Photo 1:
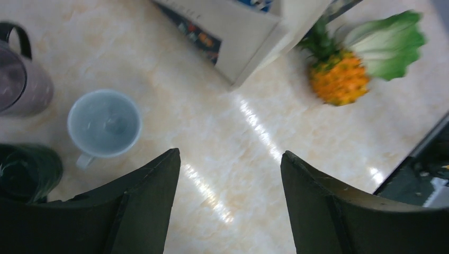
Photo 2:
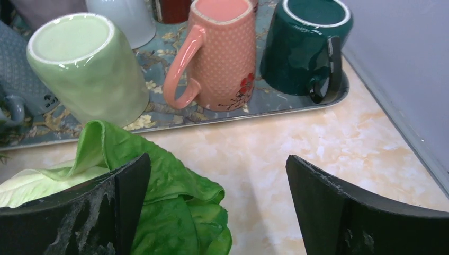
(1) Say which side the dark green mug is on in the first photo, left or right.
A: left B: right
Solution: A
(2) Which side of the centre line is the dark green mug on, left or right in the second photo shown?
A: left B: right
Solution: B
